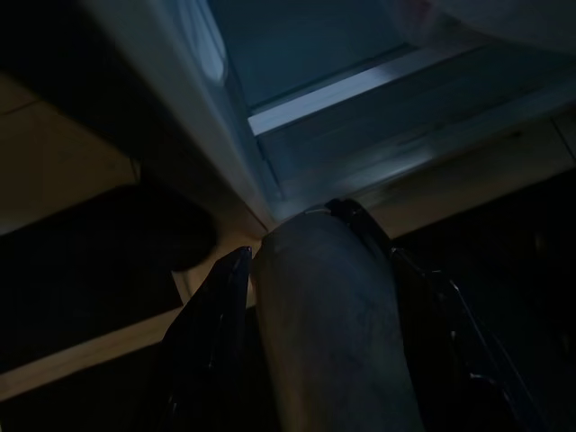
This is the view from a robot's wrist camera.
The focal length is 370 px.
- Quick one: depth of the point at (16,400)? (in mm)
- approximately 482 mm
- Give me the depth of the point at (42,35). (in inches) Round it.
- approximately 3 in
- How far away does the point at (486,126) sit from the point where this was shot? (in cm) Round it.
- approximately 44 cm
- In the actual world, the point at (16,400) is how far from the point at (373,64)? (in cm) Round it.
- approximately 60 cm
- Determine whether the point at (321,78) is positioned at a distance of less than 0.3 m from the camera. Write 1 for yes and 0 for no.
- 1
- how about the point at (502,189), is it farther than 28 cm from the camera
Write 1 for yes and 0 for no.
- 1
